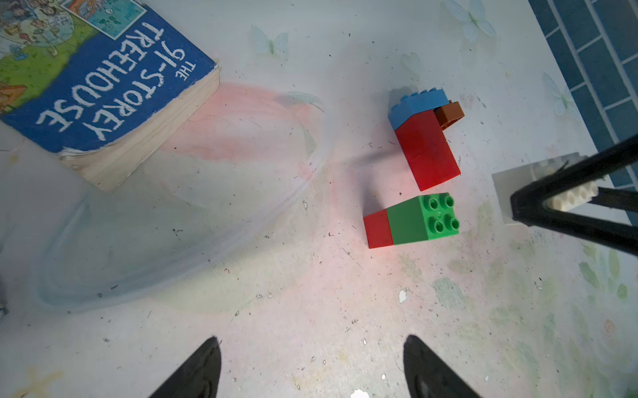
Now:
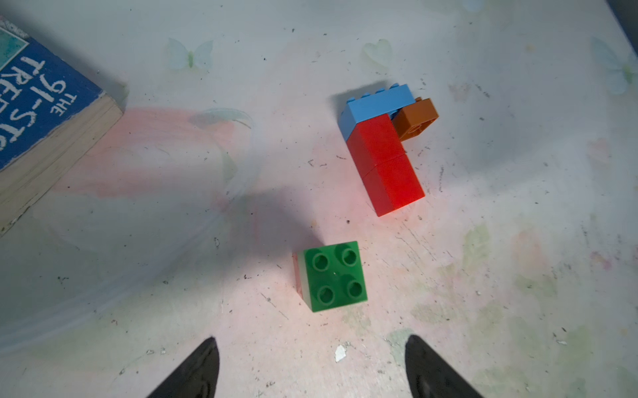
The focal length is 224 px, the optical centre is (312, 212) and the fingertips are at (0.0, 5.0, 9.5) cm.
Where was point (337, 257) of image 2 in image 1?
[441, 201]
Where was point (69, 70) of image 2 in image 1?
[185, 41]
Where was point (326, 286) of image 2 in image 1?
[438, 220]
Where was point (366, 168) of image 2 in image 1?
[415, 151]
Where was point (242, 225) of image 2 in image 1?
[323, 191]
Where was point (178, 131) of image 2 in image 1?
[266, 107]
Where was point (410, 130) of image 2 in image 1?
[445, 125]
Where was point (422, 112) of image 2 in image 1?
[454, 111]
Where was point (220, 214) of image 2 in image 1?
[306, 182]
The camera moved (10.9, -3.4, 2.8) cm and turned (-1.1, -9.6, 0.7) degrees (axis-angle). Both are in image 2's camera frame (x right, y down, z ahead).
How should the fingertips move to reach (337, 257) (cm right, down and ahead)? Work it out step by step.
Match in image 1: (441, 201)
Lens distortion: small
Corrected for the turn = (441, 201) rotated by (1.1, 9.6, -0.7) degrees = (497, 193)
Parallax in x = 497 − 337 = 160 px
Pixels from centre = 497 − 312 = 185 px
Depth = (focal length × move right − pixels from centre × move ahead) / parallax = (224 × 10.9 − 185 × 2.8) / 160 = (2441.6 − 518) / 160 = 1923.6 / 160 = 12.0 cm
Right of the camera = (x − centre x) × depth / focal length = (337 − 312) × 12.0 / 224 = 1.3 cm
Down from the camera = (y − centre y) × depth / focal length = (257 − 212) × 12.0 / 224 = 2.4 cm
From the fingertips = (right, down, depth) − fingertips = (1.3, 2.4, 12.0) − (0.0, 5.0, 9.5) = (1.3, -2.6, 2.5) cm
Would the fingertips close on that exact spot? no
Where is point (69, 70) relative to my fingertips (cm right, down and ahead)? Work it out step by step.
Match in image 1: (185, 41)
Lens distortion: small
Corrected for the turn = (185, 41) rotated by (1.1, 9.6, -0.7) degrees = (227, 49)
Parallax in x = 227 − 69 = 158 px
Pixels from centre = 227 − 312 = -85 px
Depth = (focal length × move right − pixels from centre × move ahead) / parallax = (224 × 10.9 − (-85) × 2.8) / 158 = (2441.6 − (-238)) / 158 = 2679.6 / 158 = 17.0 cm
Right of the camera ≈ -18.4 cm
Down from the camera ≈ -10.2 cm
From the fingertips = (right, down, depth) − fingertips = (-18.4, -10.2, 17.0) − (0.0, 5.0, 9.5) = (-18.4, -15.2, 7.5) cm
Would the fingertips close on that exact spot? no
